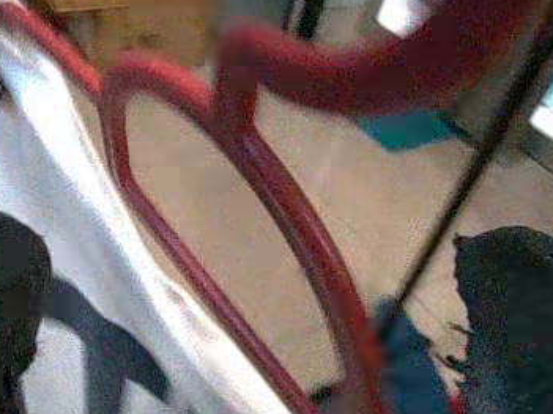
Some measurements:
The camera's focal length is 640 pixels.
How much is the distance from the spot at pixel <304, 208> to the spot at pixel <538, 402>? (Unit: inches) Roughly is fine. Around 3 inches, point to point.
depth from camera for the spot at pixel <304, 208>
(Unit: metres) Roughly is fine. Roughly 0.15 metres from the viewpoint.
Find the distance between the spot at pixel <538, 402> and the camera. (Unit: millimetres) It's about 82 millimetres away.
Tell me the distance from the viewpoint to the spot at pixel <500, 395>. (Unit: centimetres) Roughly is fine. Close to 9 centimetres.
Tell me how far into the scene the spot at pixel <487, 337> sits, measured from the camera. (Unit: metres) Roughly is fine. Roughly 0.09 metres from the viewpoint.
